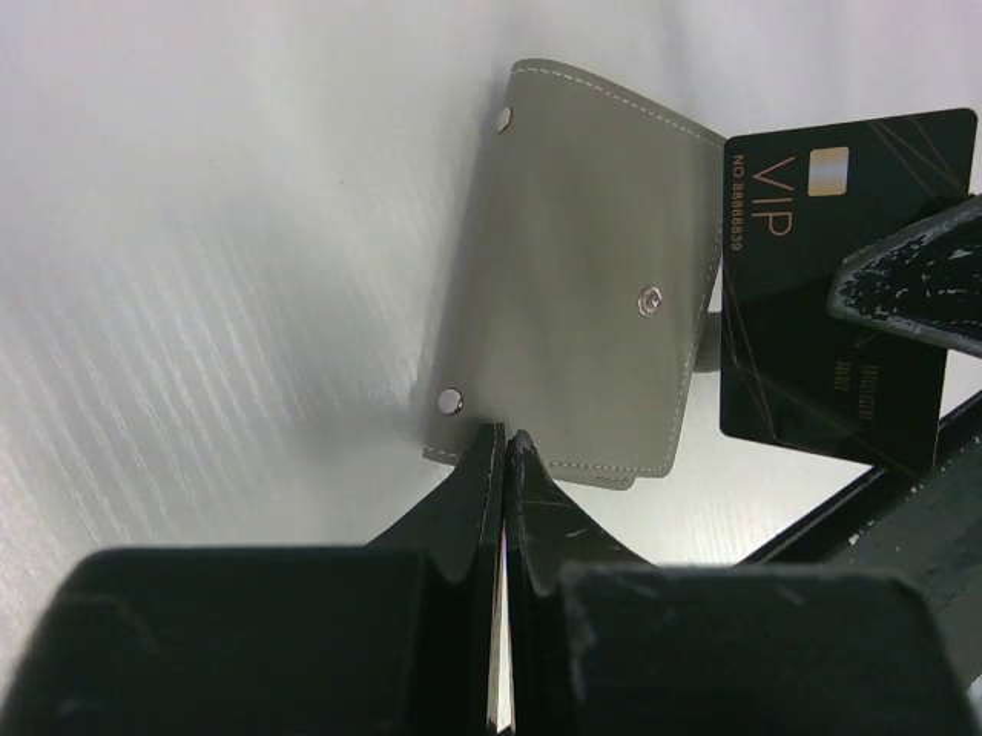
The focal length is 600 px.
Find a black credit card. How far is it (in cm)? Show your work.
Position in the image: (820, 384)
Edges: (810, 451), (852, 122)
Size in the image = √((852 − 810)² + (451 − 122)²) = 332 px
Actual size ≈ 8.3 cm
Depth = focal length × actual size / size in the image = 600 × 8.3 / 332 = 15.0 cm
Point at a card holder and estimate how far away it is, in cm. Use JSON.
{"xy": [574, 315], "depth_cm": 15.4}
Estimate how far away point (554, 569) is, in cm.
6.9
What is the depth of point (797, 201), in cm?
14.9
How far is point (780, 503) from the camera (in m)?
0.229
